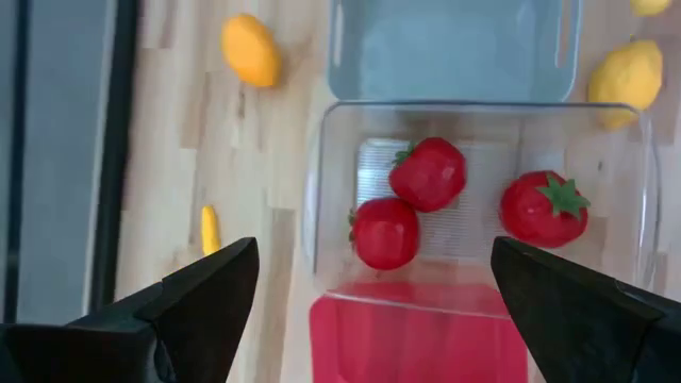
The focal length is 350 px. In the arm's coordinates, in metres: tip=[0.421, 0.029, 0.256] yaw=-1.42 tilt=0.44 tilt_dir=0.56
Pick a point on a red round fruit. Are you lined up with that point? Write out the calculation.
Red round fruit: at (384, 235)
Going straight down, the gripper lands at: (397, 228)
Gap right in the image ≈ -0.011 m
Gap up in the image ≈ -0.005 m
Image right, in the arm's axes = (cos(yaw), sin(yaw)) = (cos(-1.42), sin(-1.42)) = (0.150, -0.989)
Image up, in the arm's axes = (-sin(yaw), cos(yaw)) = (0.989, 0.150)
Move = gap right × image right + gap up × image up = -0.011 × (0.150, -0.989) + (-0.005) × (0.989, 0.150) = (-0.007, 0.010) m
New position = tip + move = (0.421, 0.029) + (-0.007, 0.010) = (0.414, 0.039) m
Distance to move = √((-0.007)² + 0.010²) = 0.012 m
Lined up (within 0.02 m)? 0.012 < 0.02, so yes
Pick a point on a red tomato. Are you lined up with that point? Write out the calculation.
Red tomato: at (427, 179)
Going straight down, the gripper lands at: (397, 228)
Gap right in the image ≈ 0.026 m
Gap up in the image ≈ 0.043 m
Image right, in the arm's axes = (cos(yaw), sin(yaw)) = (cos(-1.42), sin(-1.42)) = (0.150, -0.989)
Image up, in the arm's axes = (-sin(yaw), cos(yaw)) = (0.989, 0.150)
Move = gap right × image right + gap up × image up = 0.026 × (0.150, -0.989) + 0.043 × (0.989, 0.150) = (0.046, -0.019) m
New position = tip + move = (0.421, 0.029) + (0.046, -0.019) = (0.467, 0.010) m
Distance to move = √(0.046² + (-0.019)²) = 0.050 m
Lined up (within 0.02 m)? 0.050 ≥ 0.02, so no
